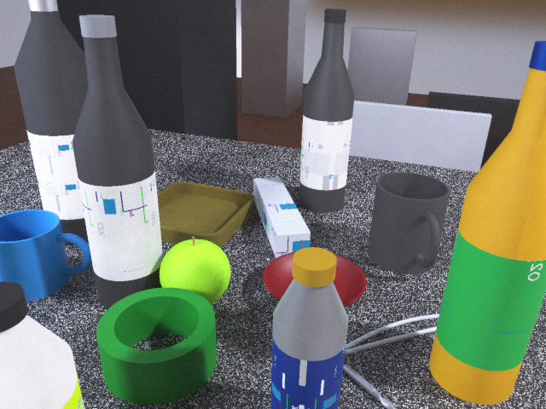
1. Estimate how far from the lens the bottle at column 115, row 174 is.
around 0.452 m
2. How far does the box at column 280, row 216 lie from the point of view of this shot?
around 0.653 m
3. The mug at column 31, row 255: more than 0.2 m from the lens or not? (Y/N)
Y
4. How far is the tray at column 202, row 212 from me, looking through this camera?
around 0.737 m
